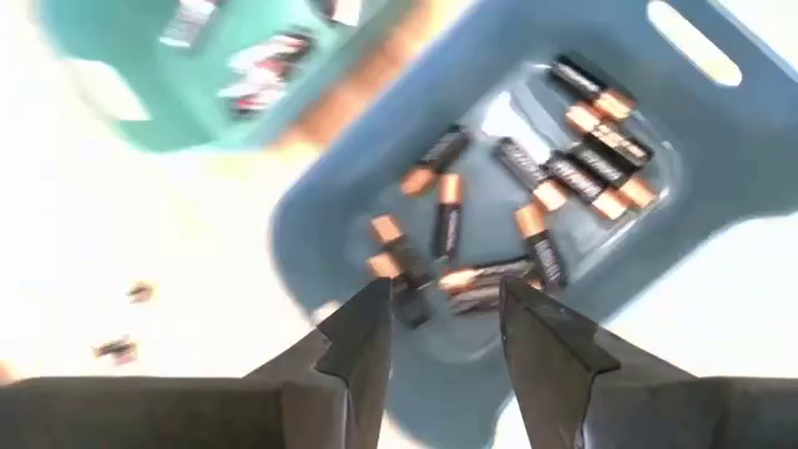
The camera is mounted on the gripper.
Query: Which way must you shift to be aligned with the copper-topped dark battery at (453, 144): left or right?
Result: Right
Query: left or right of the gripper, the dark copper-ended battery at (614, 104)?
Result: Right
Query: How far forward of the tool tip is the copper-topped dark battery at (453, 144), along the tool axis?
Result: Around 0.132 m
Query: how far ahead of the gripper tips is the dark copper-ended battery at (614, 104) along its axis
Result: Around 0.120 m
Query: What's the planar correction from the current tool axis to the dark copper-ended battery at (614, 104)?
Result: 0.097 m right, 0.043 m up
